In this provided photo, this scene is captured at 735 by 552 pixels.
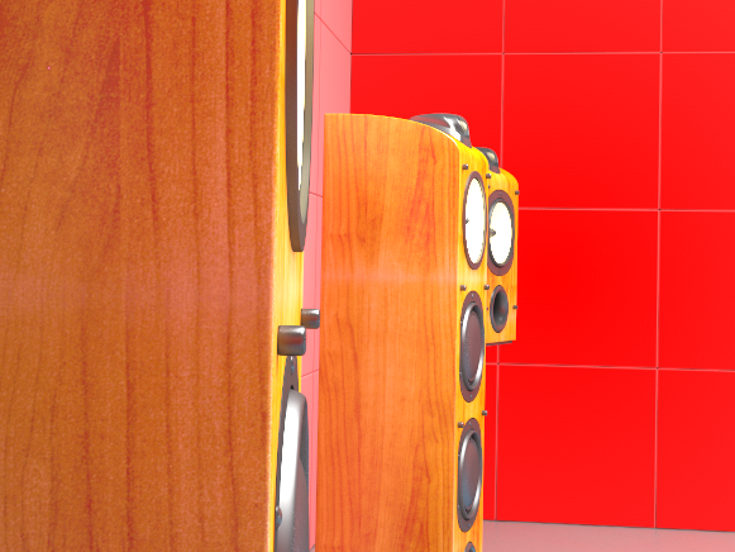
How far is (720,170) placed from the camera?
348 cm

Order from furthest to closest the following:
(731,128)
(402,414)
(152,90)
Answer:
(731,128) > (402,414) > (152,90)

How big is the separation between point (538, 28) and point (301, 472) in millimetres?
3313

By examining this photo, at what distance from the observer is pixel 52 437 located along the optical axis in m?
0.33

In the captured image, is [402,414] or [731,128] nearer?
[402,414]

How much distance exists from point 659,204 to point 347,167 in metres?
1.96

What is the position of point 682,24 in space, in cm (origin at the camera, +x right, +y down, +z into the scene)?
(100, -79, 350)

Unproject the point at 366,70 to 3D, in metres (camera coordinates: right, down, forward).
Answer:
(0.00, -0.67, 3.66)

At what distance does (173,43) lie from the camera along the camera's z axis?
330 mm

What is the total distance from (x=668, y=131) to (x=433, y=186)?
1967 mm

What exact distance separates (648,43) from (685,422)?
3.93 ft

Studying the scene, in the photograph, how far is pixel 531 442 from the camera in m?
3.58

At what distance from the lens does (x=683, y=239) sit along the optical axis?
11.5ft

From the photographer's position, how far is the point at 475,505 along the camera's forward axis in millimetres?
1876

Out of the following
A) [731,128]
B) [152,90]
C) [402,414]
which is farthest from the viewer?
[731,128]

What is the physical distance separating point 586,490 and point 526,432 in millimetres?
259

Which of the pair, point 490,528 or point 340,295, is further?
point 490,528

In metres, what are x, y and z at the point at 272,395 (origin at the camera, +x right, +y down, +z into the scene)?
(-0.03, 0.04, 0.33)

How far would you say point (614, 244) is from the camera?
3.54m

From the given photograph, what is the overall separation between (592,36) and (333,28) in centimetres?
84

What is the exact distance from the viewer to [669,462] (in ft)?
11.5

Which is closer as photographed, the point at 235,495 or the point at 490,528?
the point at 235,495

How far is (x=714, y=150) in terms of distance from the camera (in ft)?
11.4
